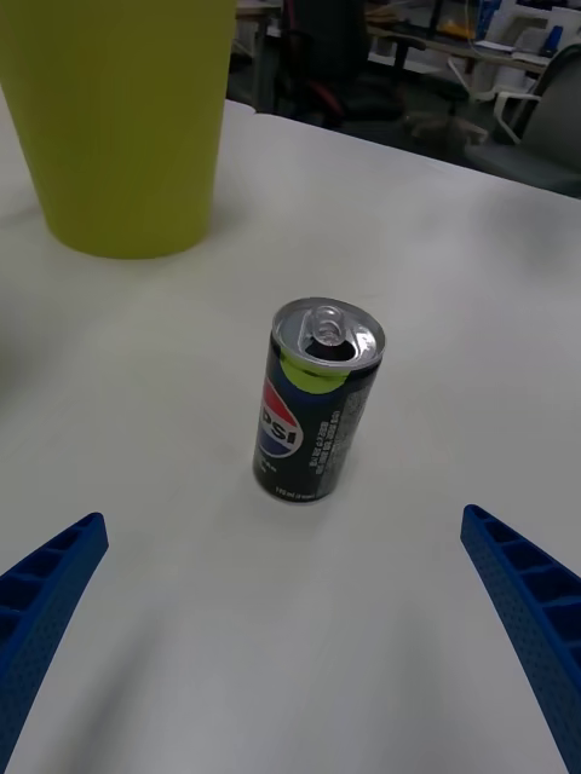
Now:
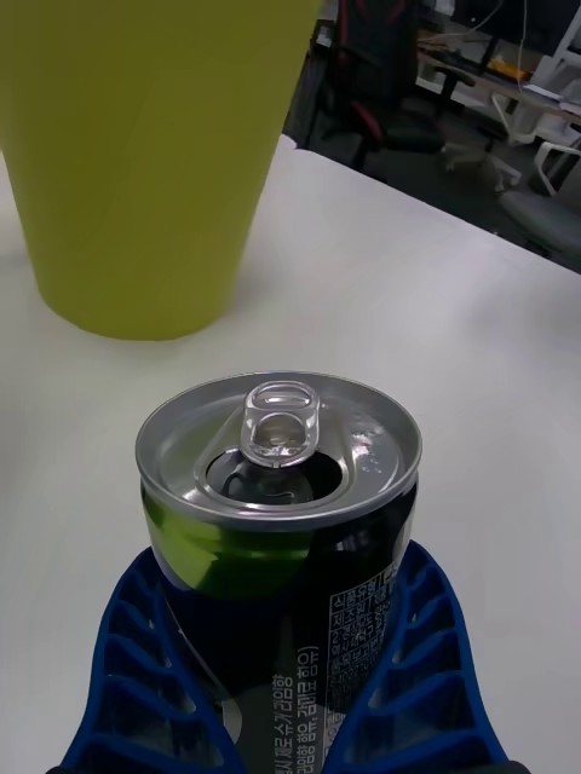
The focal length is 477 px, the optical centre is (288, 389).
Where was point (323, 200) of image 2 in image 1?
[282, 151]
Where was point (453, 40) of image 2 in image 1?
[399, 8]
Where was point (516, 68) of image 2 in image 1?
[464, 26]
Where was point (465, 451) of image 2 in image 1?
[418, 312]
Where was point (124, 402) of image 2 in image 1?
[130, 301]
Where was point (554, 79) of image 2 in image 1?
[506, 32]
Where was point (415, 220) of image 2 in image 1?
[368, 158]
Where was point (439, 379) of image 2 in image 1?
[394, 267]
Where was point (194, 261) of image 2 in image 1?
[170, 183]
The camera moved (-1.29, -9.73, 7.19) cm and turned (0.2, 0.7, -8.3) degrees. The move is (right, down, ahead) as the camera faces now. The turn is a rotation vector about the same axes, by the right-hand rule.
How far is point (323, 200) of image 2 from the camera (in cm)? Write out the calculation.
In image 1: (282, 151)
Lens distortion: small
Without the rotation = (282, 151) rotated by (-0.2, -0.7, 8.3) degrees = (310, 154)
Parallax in y = 154 - 200 = -46 px
Pixels from centre = 154 - 389 = -235 px
Depth = (focal length * move down - pixels from centre * move ahead) / parallax = (477 * (-9.73) - (-235) * 7.19) / (-46) = (-4641.21 - (-1689.65)) / (-46) = -2951.56 / (-46) = 64.2 cm
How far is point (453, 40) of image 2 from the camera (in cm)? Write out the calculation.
In image 1: (399, 8)
Lens distortion: small
Without the rotation = (399, 8) rotated by (-0.2, -0.7, 8.3) degrees = (446, 31)
Parallax in y = 31 - 40 = -9 px, too small to triangulate
Depth by eye ≈ 279.5 cm
